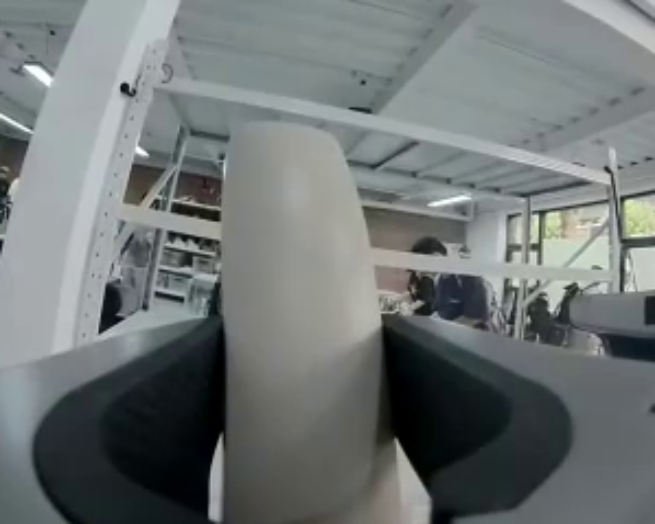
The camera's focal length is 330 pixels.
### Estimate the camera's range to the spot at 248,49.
roughly 2.17 m

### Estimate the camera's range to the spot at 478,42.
roughly 1.80 m

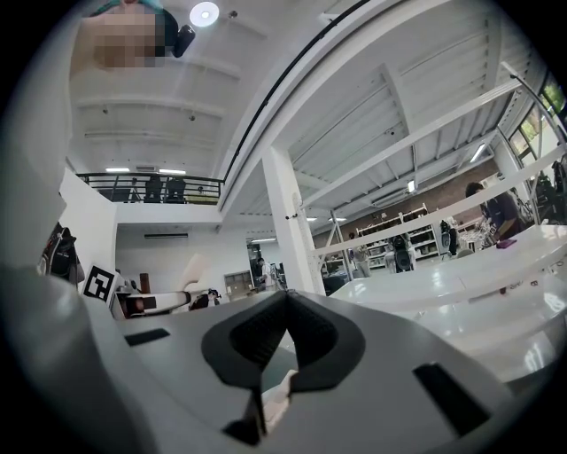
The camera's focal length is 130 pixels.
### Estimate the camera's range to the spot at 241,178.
roughly 2.02 m

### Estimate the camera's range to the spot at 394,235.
roughly 0.61 m

